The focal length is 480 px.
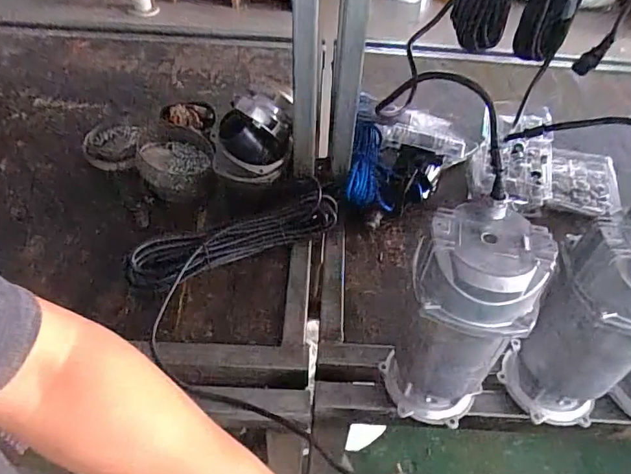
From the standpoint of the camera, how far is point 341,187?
0.841 metres

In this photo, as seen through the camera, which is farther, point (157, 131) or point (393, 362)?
point (157, 131)

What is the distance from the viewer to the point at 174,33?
1.400 metres

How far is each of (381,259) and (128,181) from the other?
0.507 m

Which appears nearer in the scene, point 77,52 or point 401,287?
point 401,287

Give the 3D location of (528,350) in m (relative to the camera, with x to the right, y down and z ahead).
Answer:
(0.275, 0.147, 0.612)

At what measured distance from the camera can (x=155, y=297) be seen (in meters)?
0.772

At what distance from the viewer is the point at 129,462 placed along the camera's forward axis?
36.3 centimetres

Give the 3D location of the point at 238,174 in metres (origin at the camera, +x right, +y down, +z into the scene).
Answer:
(-0.137, -0.111, 0.863)

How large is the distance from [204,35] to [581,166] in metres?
1.019

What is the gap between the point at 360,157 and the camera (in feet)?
2.894

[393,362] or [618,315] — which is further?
[393,362]

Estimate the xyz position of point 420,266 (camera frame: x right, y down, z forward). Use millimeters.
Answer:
(106, 29, 478)

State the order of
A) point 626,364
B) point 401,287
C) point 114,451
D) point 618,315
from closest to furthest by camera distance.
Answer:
point 114,451 → point 618,315 → point 626,364 → point 401,287

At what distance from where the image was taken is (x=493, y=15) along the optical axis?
0.632 m

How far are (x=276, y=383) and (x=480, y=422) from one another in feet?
0.965

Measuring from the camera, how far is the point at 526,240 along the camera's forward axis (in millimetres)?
464

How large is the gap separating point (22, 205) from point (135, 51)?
21.59 inches

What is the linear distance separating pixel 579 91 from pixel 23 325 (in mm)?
1484

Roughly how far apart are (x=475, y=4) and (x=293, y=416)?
58.3 cm

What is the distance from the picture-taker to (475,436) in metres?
1.379

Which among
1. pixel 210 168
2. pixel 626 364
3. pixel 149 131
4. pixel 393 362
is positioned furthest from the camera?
pixel 149 131

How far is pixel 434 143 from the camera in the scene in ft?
2.771
